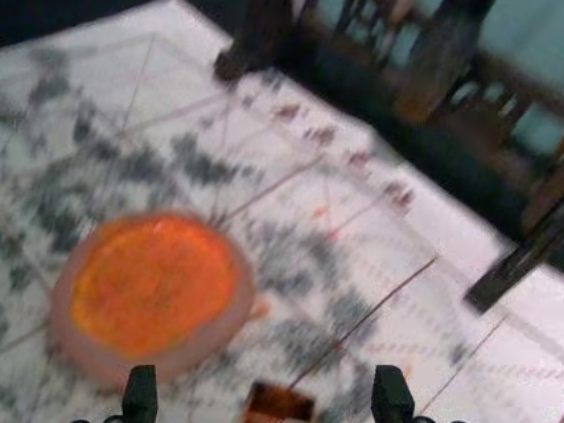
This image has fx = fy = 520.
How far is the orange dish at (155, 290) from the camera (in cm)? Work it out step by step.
Physical span: about 9.9 cm
Edge pixels: (80, 366), (215, 230)
Span in pixels = sqrt((215 - 80)^2 + (366 - 230)^2) = 192 px
Distance = focal length * physical span / span in pixels = 520 * 9.9 / 192 = 26.8 cm
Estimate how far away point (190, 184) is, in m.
0.339
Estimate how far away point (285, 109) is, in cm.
40.4
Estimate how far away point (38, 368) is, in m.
0.246
